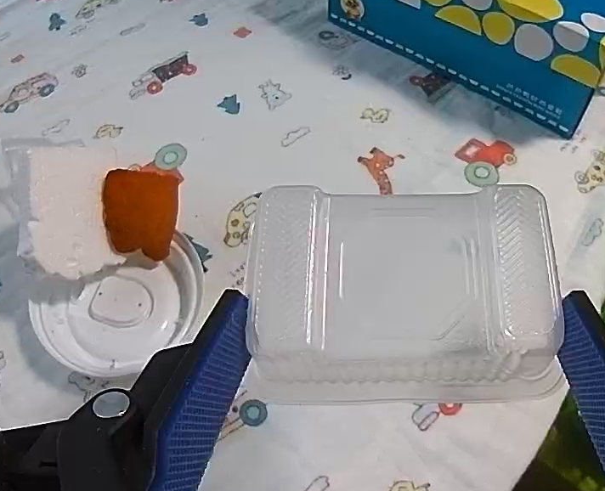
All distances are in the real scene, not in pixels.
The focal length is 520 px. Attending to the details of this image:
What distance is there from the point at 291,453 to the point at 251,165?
0.173 m

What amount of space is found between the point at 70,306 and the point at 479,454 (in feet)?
0.712

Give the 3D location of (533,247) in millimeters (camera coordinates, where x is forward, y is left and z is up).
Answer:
(117, -55, -2)

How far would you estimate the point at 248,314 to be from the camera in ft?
0.389

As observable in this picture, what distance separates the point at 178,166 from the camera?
0.321m

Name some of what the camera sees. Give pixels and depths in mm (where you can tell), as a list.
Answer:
- clear lid [115,316]
- orange scrap [139,214]: 256 mm
- printed tablecloth [80,40]: 393 mm

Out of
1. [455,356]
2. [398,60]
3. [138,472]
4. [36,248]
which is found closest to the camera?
[138,472]

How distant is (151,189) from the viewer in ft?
0.840

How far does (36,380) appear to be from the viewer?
246 mm

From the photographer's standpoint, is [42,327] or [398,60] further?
[398,60]

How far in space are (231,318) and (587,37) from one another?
26.5cm

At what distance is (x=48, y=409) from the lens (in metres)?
0.238

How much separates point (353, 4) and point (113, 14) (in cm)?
21.5

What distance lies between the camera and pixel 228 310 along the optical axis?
0.113 metres

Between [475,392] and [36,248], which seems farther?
[36,248]

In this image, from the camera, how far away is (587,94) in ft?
0.937

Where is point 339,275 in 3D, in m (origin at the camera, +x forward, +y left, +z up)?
(0.120, -0.008, -0.007)

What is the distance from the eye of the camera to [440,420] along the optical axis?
0.231 m
